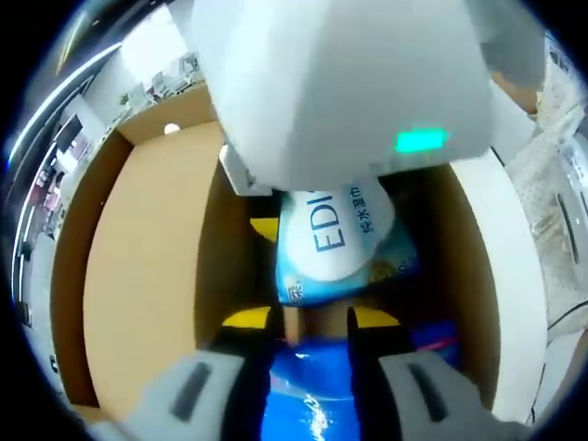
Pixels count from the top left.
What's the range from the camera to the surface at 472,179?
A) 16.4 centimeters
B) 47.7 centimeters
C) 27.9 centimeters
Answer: A
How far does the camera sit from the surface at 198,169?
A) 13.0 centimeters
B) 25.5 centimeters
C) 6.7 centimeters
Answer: A
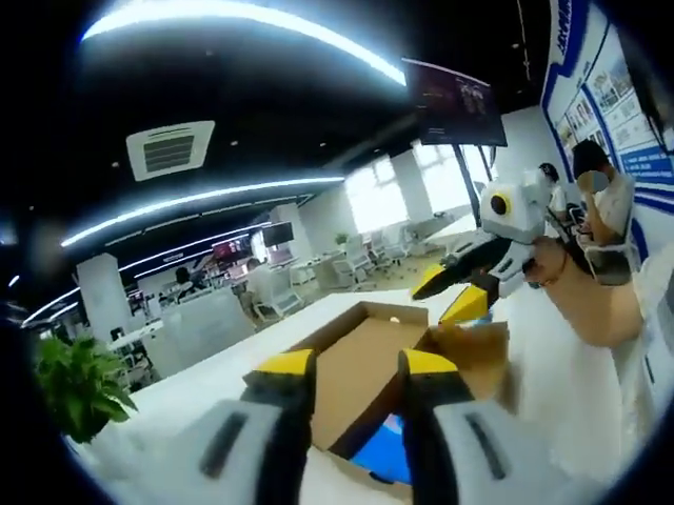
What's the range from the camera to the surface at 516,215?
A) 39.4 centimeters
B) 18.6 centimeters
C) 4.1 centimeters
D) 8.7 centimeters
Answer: B
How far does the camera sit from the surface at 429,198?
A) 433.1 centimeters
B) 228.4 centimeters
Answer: A
